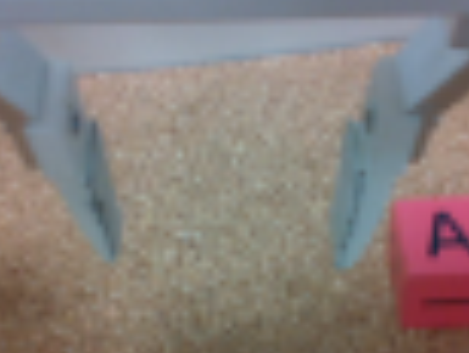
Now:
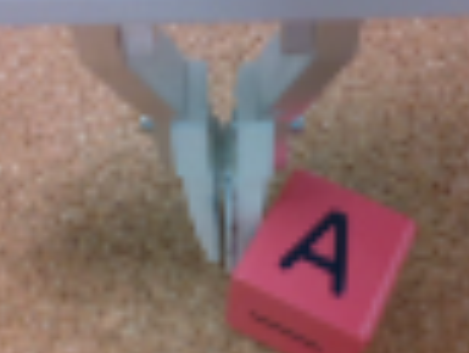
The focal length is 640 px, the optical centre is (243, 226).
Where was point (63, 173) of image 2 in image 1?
[415, 184]
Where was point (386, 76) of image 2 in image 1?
out of view
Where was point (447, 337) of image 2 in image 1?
out of view
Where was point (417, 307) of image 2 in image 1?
out of view
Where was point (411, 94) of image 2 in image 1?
out of view
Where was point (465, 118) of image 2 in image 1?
out of view
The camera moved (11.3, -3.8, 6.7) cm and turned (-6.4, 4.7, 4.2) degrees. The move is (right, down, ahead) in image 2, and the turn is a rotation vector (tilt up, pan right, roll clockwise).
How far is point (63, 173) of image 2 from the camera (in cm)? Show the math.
Match in image 1: (415, 184)
Lens distortion: small
With the camera's turn undone = (415, 184) rotated by (6.4, -4.7, -4.2) degrees = (356, 102)
Disparity in x = 356 - 63 = 293 px
Pixels from centre = 356 - 243 = 113 px
Depth = (focal length * move right - pixels from centre * move ahead) / disparity = (640 * 11.3 - 113 * 6.7) / 293 = (7232 - 757.1) / 293 = 6474.9 / 293 = 22.1 cm
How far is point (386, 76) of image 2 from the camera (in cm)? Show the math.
Match in image 1: out of view, so can't triangulate
Estimated depth ~ 23.5 cm
